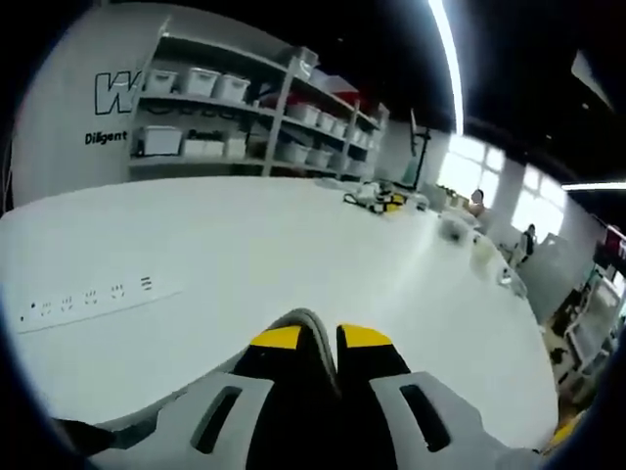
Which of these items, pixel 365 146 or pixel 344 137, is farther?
pixel 365 146

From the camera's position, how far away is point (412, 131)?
1.414m

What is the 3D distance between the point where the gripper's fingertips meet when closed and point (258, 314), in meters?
0.105

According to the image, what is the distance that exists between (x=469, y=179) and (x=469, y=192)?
0.323 metres

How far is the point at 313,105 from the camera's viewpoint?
3.001 meters

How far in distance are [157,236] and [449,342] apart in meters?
0.472

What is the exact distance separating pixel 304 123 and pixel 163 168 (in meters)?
1.761

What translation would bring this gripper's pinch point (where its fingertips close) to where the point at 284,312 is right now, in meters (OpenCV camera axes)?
(-0.033, 0.037, 0.092)

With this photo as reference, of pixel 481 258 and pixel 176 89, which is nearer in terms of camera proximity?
pixel 481 258

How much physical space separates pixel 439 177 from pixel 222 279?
5.537m

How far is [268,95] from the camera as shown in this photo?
7.644ft

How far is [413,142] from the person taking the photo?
1.433m

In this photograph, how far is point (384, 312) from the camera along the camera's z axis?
25.1 cm

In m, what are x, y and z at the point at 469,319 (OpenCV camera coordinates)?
(0.258, 0.144, 0.256)

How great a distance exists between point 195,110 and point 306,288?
2475mm

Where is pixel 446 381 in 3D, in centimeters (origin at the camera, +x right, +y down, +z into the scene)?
(14.1, 15.9, 14.8)

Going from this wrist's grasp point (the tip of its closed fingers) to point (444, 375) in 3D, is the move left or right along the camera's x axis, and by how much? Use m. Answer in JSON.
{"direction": "right", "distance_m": 0.144}

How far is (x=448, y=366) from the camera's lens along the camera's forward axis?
168mm

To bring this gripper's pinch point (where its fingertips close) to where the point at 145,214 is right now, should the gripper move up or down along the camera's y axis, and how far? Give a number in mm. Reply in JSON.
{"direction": "up", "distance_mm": 90}

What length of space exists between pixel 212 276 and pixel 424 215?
1.126 metres

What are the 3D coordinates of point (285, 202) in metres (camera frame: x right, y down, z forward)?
(-0.096, -0.097, 0.628)

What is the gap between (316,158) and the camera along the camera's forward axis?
9.793 feet

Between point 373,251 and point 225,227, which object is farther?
point 373,251

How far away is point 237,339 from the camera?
167 mm

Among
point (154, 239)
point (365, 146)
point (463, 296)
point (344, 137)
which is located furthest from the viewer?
point (365, 146)

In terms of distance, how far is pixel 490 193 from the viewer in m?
3.682

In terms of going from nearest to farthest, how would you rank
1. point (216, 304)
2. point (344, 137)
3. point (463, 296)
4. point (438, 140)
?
point (216, 304)
point (463, 296)
point (344, 137)
point (438, 140)
